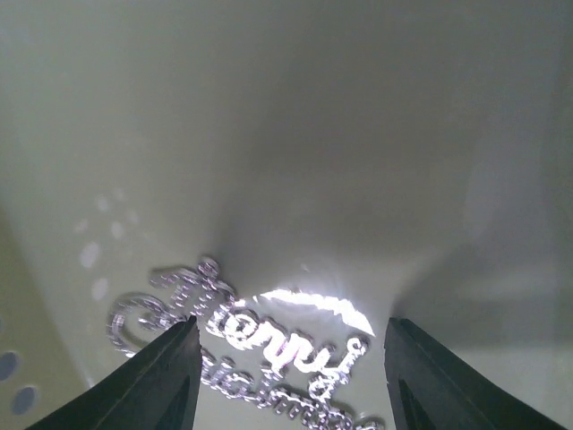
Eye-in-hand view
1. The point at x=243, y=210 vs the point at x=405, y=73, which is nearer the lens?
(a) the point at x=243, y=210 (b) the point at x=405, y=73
b
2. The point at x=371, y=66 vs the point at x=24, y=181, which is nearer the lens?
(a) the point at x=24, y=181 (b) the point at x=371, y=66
b
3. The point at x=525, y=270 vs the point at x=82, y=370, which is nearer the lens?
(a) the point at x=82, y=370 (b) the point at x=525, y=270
b
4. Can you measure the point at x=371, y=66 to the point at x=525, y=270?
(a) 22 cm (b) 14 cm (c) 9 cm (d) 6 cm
d
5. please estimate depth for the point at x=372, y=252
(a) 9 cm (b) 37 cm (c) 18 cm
a
